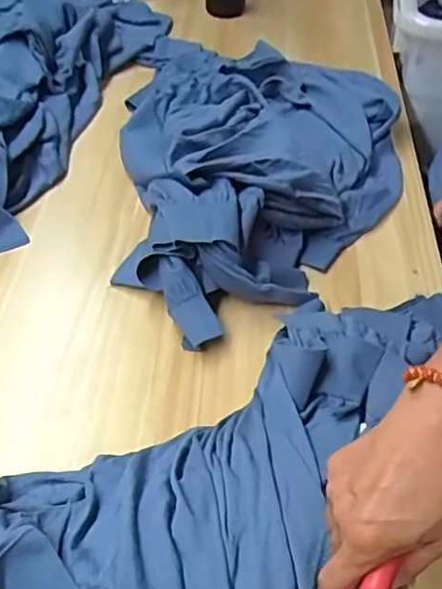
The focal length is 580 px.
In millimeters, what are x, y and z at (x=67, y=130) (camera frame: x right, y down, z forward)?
(-240, -248, 930)

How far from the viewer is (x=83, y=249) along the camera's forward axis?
77.7cm

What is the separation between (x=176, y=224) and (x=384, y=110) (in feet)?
1.400

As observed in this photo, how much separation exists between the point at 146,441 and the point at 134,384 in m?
0.072

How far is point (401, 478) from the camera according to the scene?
0.327 m

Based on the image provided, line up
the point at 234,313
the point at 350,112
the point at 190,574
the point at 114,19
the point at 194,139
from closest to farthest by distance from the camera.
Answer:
the point at 190,574
the point at 234,313
the point at 194,139
the point at 350,112
the point at 114,19

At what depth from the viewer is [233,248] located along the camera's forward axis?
0.667 metres

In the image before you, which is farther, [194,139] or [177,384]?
[194,139]

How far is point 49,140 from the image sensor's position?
2.861 feet

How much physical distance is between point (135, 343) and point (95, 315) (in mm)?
76

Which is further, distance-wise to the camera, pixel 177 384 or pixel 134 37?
pixel 134 37

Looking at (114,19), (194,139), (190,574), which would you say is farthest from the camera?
(114,19)

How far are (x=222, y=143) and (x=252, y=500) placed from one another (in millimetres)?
488

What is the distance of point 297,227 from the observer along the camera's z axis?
2.507 feet

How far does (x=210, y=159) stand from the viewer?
737 mm

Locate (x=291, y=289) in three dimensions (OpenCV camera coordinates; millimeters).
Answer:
(81, -2, 691)

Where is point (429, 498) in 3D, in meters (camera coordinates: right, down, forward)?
(0.117, 0.115, 0.320)

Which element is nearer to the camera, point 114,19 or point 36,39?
point 36,39

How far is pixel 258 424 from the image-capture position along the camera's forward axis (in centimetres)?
51.7

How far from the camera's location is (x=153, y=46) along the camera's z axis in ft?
3.713

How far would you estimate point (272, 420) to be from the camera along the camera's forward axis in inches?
20.27

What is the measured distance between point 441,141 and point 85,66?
67.8 centimetres

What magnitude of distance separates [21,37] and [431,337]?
0.753 meters
